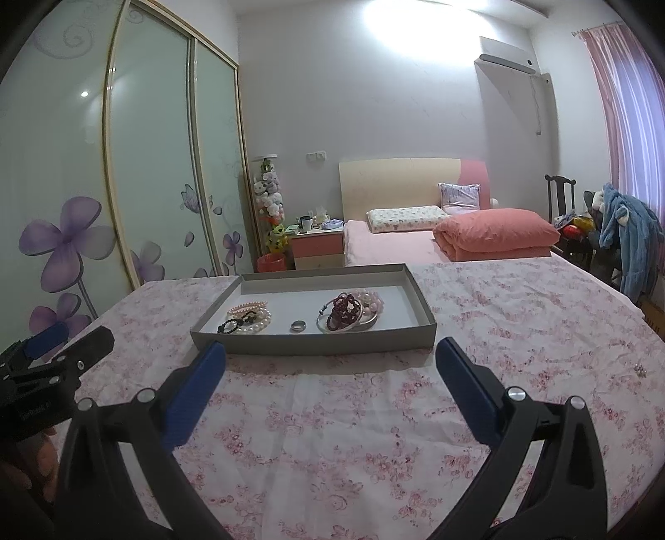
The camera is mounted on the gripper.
how far away is the pink folded quilt at (497, 234) from the camera in this shot
Give it in metres. Number only. 1.12
How far back from the lens is the patterned pillow at (405, 218), in metres? Number only. 1.92
Which is nearest the camera out of the shallow grey cardboard tray at (310, 344) and the sliding wardrobe at (125, 166)? shallow grey cardboard tray
depth from camera for the flower-print tablecloth at (333, 436)
Give it in metres. Number only. 0.19
Is it the case that the surface at (495, 357) is closer to the camera than the surface at (371, 177)? yes
distance camera the surface at (198, 443)
Give it in metres. Number only. 0.18
